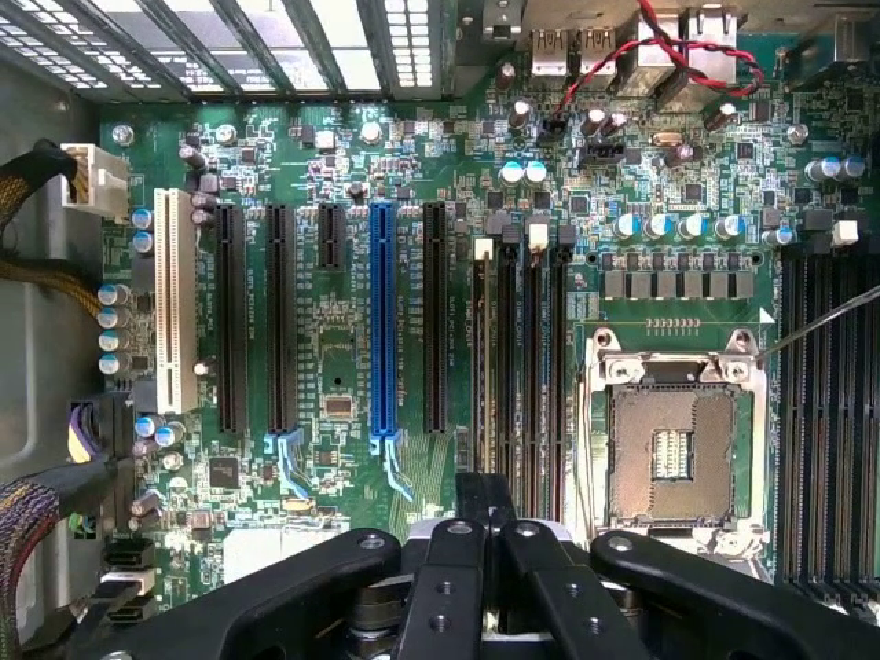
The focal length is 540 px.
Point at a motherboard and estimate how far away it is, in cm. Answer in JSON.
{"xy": [382, 299], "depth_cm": 20.9}
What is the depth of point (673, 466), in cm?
21.9
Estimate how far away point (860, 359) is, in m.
0.22
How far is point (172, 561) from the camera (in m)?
0.22
